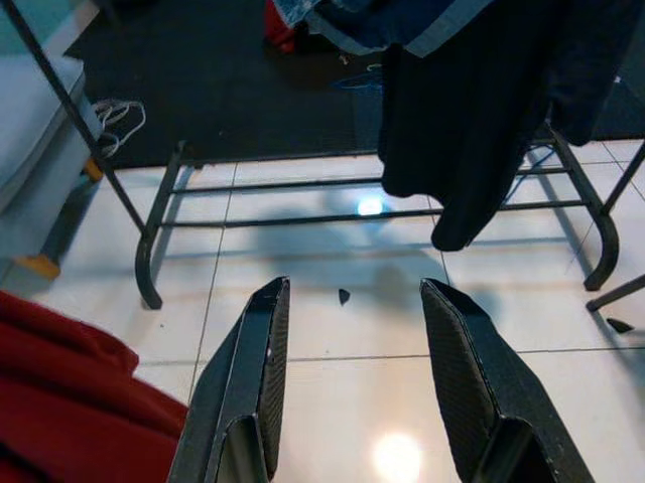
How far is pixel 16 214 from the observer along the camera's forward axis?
0.864 metres

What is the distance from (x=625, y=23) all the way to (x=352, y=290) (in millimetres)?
714

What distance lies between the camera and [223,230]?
1.137m

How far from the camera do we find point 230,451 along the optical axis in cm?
6.5

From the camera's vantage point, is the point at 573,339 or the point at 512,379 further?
the point at 573,339

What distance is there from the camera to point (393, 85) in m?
0.666

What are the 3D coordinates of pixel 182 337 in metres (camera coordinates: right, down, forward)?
(-0.327, 0.233, 0.932)

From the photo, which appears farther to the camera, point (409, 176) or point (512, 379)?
point (409, 176)

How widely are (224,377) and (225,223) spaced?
0.954m

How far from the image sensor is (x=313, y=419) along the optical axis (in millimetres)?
807

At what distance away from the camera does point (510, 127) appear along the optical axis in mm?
541

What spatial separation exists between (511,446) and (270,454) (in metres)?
0.043

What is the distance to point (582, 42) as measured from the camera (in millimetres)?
427

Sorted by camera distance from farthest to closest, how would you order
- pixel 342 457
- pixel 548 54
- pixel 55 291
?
pixel 55 291
pixel 342 457
pixel 548 54

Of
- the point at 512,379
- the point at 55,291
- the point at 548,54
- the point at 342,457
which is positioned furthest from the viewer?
the point at 55,291

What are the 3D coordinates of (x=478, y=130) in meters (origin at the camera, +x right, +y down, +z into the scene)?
(0.212, -0.147, 0.565)

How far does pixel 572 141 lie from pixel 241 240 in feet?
2.671

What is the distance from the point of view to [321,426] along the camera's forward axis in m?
0.797

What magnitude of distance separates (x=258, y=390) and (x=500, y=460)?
45 millimetres

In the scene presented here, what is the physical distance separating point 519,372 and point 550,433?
11 mm

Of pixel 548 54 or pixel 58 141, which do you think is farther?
pixel 58 141

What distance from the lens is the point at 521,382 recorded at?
0.240ft

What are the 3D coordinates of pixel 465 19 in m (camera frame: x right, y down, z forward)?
(0.163, -0.252, 0.472)
